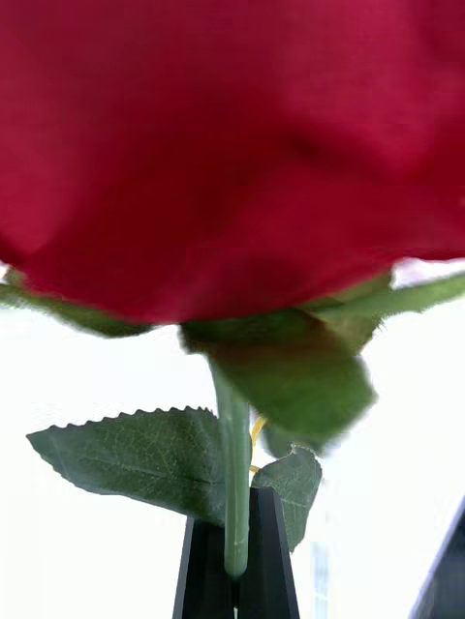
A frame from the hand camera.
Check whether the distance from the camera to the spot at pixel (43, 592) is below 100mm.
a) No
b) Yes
a) No
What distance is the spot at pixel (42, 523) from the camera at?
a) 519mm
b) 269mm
b) 269mm
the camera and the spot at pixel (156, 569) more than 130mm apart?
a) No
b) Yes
b) Yes
